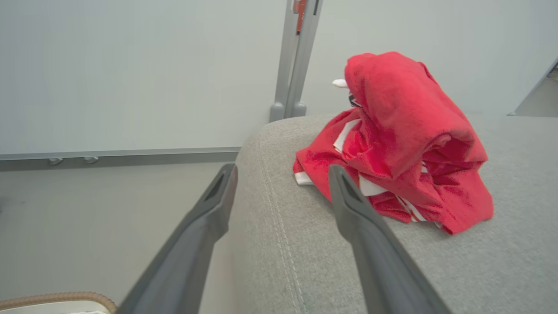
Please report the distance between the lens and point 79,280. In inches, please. 17.4 in
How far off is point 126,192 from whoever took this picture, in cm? 62.4 cm
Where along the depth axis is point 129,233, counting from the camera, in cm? 53.7 cm
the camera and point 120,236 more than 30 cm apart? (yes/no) Yes
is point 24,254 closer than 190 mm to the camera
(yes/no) No
